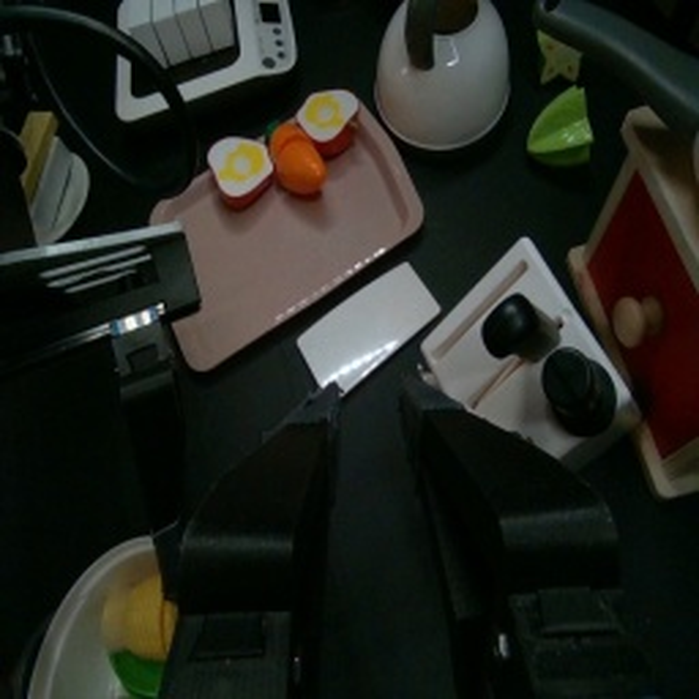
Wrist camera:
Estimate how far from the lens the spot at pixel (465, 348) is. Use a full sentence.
The distance between the lens and the spot at pixel (465, 348) is 21.5 centimeters.
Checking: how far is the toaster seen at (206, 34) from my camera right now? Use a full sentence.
Seen from the camera, the toaster seen at (206, 34) lies at a depth of 44.1 centimeters.
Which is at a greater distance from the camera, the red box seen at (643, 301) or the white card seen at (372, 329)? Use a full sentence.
Of the red box seen at (643, 301) and the white card seen at (372, 329), the more remote from the camera is the white card.
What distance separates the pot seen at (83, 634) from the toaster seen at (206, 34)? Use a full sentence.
Going straight from the pot seen at (83, 634) to the toaster seen at (206, 34) covers 41.7 centimeters.
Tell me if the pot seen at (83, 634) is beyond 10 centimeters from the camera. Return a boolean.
True
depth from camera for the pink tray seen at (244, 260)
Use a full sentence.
The scene depth at the pink tray seen at (244, 260) is 36.9 centimeters.
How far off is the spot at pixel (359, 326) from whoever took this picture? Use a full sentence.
The depth of the spot at pixel (359, 326) is 33.6 centimeters.
